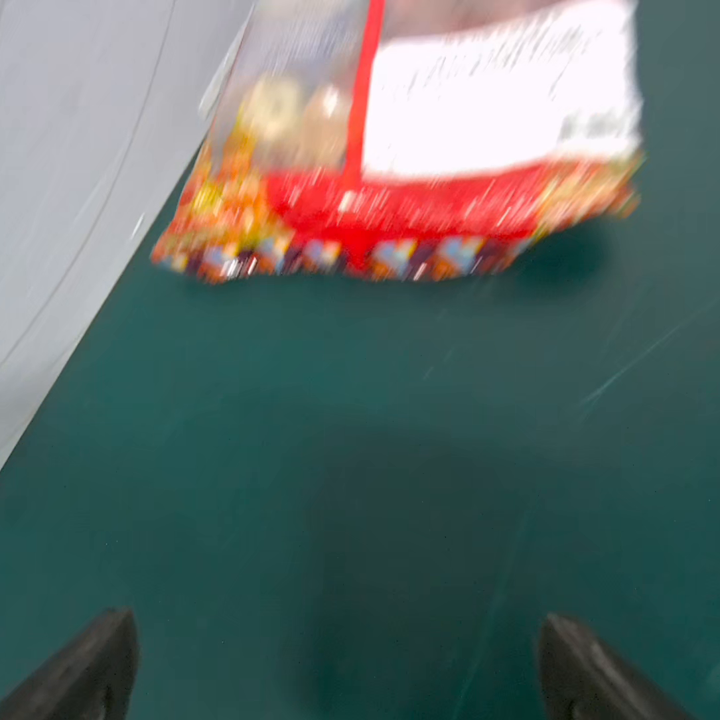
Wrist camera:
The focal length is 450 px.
* **the candy bag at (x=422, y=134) depth (from camera):** 169 millimetres.
* **the candy bag side relative to gripper (left/right):** Right.
